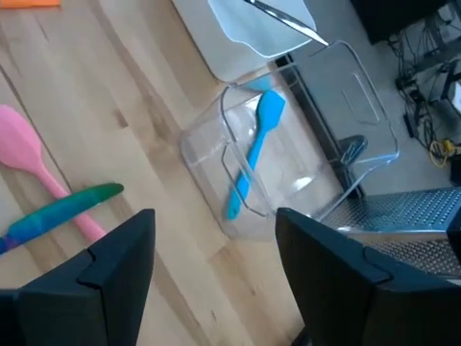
Is the pink spatula at column 17, row 149 more or less of a hazard to an arm working on the right side of the view than to one on the left?

Less

Would telling the robot to swing its gripper rightward in the camera frame send it toward it or away from it, with respect to the teal-handled utensil at column 41, row 226?

Away from it

